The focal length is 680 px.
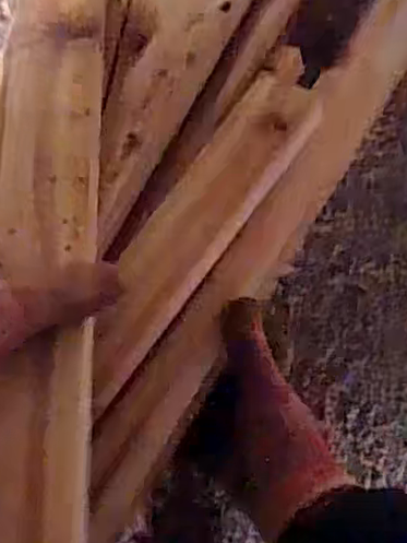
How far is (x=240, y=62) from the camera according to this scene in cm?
45.3

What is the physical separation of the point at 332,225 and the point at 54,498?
0.329m

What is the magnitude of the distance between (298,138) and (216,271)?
0.089 meters

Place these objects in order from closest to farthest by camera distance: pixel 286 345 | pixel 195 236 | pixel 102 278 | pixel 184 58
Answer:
pixel 102 278 → pixel 195 236 → pixel 184 58 → pixel 286 345

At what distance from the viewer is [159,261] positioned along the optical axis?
0.382 m

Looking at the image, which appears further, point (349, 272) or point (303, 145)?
point (349, 272)

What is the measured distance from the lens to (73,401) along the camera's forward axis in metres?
0.319

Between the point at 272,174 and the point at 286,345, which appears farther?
the point at 286,345

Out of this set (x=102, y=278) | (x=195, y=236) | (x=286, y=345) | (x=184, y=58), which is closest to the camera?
(x=102, y=278)

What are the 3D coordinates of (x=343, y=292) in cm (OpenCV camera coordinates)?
(10.7, 1.8, 53.9)

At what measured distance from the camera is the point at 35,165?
14.92 inches

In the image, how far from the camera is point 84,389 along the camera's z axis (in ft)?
1.072

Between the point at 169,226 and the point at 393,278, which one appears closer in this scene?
the point at 169,226

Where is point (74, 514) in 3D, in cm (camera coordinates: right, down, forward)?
(-5.9, 11.1, 29.5)

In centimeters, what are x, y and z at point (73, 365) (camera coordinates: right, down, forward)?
(-6.4, 4.6, 32.4)

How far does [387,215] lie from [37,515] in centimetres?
37.2

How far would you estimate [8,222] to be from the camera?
366 mm

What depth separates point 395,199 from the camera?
0.554 metres

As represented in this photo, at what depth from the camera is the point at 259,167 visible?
1.301ft

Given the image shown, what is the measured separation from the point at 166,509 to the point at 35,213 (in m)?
0.248

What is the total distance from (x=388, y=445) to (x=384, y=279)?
5.12 inches

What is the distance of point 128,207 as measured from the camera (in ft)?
1.296

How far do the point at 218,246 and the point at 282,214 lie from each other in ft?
0.195
